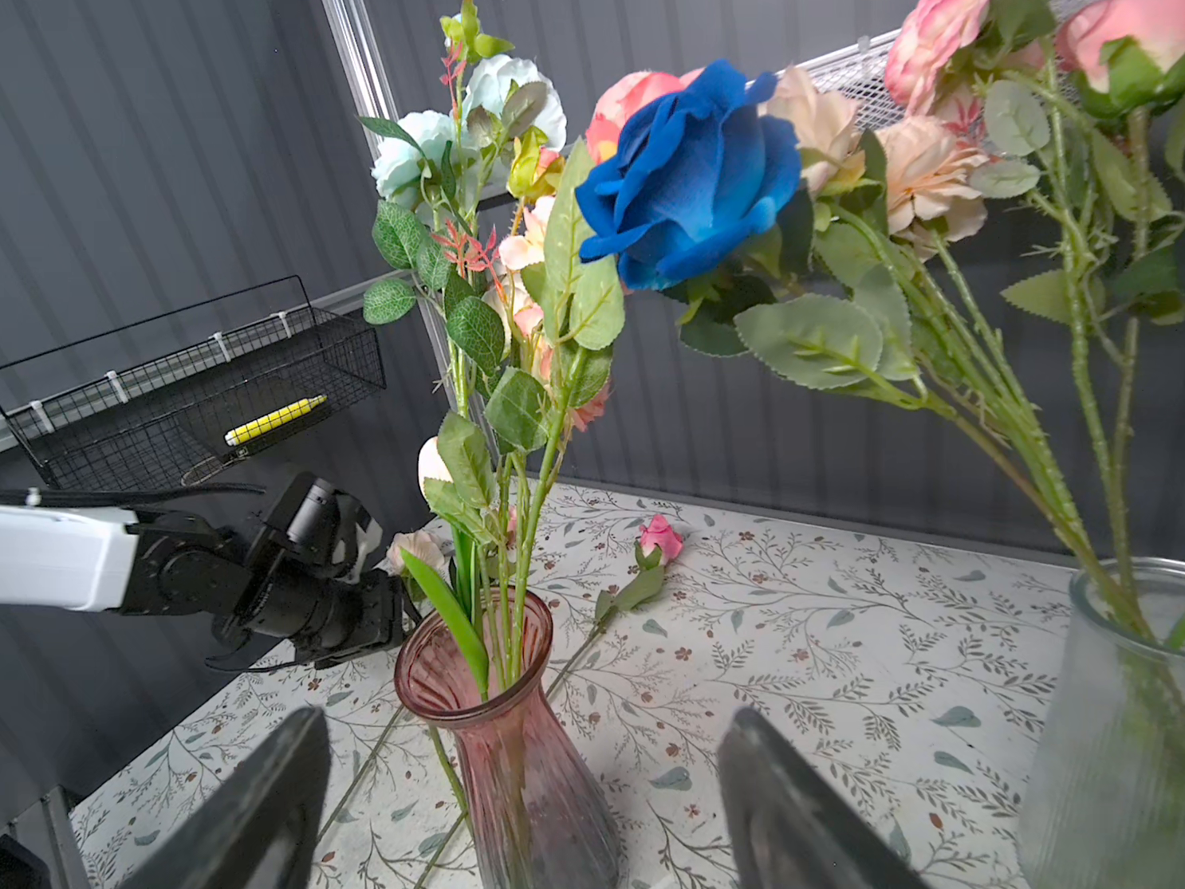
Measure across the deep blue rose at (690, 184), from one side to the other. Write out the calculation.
Real size ≈ 5.7 cm
Edges: (639, 111), (735, 248)
Size in pixels = sqrt((735 - 639)^2 + (248 - 111)^2) = 167 px
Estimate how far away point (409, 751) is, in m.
0.53
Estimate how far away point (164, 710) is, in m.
0.70
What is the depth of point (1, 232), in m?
0.56
